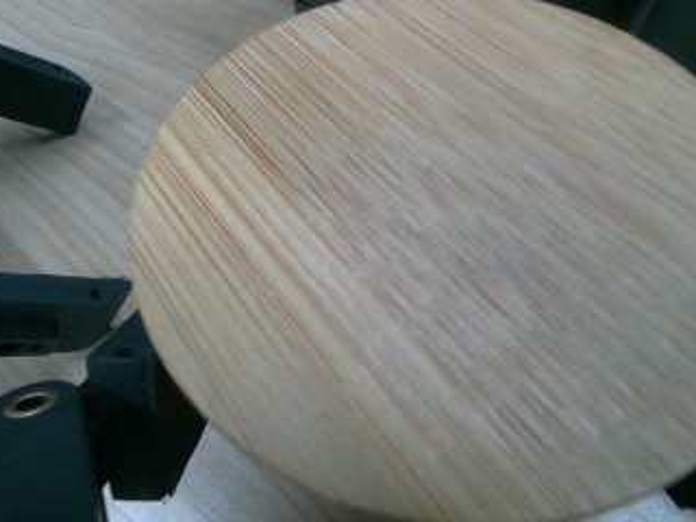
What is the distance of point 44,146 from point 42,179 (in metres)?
0.017

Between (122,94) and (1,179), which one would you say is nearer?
(1,179)

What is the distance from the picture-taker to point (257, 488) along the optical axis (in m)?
0.116

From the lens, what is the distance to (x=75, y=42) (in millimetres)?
216

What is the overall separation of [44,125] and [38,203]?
0.105 feet

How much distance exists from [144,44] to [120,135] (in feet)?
0.187

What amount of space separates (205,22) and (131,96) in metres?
0.054

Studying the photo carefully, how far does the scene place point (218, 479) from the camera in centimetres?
11.7

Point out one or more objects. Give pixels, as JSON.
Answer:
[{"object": "jar lid", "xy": [464, 262]}]

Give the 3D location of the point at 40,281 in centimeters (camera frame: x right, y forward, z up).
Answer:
(-7.4, 11.4, -0.5)

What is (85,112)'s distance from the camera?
191mm

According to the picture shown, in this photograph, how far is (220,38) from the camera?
211 millimetres

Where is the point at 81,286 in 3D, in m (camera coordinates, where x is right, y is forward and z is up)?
(-0.067, 0.119, -0.006)

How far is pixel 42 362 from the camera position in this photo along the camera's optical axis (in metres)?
0.137

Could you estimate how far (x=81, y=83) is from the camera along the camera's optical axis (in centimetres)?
17.2

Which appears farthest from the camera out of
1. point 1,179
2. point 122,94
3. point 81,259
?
point 122,94

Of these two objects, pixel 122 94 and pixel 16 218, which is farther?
pixel 122 94

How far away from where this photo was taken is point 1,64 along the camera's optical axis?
15.6 cm
